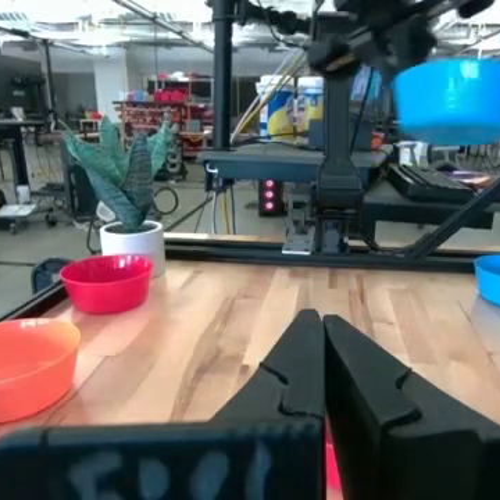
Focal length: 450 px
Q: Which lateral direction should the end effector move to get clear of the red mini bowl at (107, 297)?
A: Right.
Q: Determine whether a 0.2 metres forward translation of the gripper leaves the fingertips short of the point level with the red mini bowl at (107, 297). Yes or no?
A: Yes.
